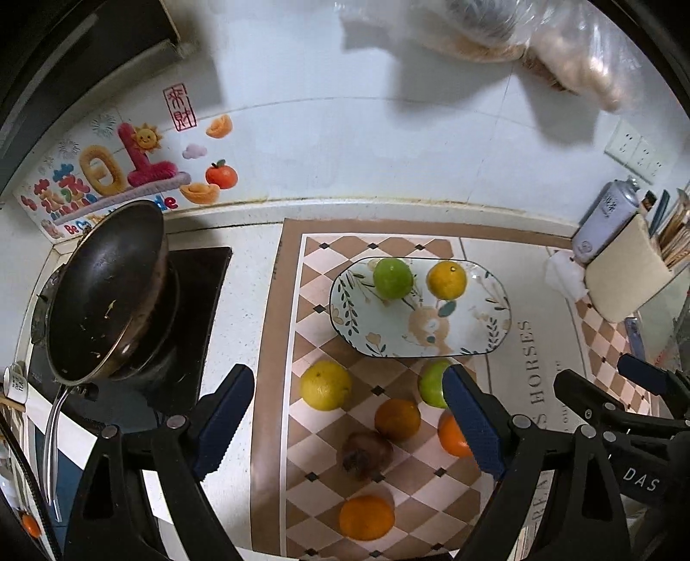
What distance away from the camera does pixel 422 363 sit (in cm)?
34.9

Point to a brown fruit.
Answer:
(367, 453)

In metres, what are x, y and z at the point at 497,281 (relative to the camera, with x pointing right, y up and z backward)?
(0.244, 0.019, -0.378)

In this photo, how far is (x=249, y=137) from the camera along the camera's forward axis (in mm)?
332

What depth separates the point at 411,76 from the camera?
24.8 cm

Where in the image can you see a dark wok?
[108,289]

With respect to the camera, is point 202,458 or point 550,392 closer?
point 202,458

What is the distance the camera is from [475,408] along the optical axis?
7.9 cm

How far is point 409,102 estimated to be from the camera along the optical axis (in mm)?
284

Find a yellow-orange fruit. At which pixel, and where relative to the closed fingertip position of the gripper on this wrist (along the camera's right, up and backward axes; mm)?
[447,281], offset (141, 51, -218)

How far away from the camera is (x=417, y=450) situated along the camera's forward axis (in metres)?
0.290

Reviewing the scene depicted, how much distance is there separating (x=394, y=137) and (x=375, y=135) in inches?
1.12

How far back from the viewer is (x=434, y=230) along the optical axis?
0.467m

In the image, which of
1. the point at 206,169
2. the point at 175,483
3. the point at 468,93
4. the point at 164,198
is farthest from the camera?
the point at 164,198

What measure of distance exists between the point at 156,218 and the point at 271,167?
20.1 centimetres

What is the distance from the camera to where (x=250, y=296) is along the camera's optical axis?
15.97 inches

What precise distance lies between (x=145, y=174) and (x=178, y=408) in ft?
1.377

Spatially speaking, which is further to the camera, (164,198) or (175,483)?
(164,198)

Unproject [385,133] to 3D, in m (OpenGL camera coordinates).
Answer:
(0.057, 0.232, -0.334)

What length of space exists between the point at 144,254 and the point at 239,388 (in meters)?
0.393

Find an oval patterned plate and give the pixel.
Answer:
(475, 332)

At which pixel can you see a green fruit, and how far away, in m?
(393,278), 0.356 m
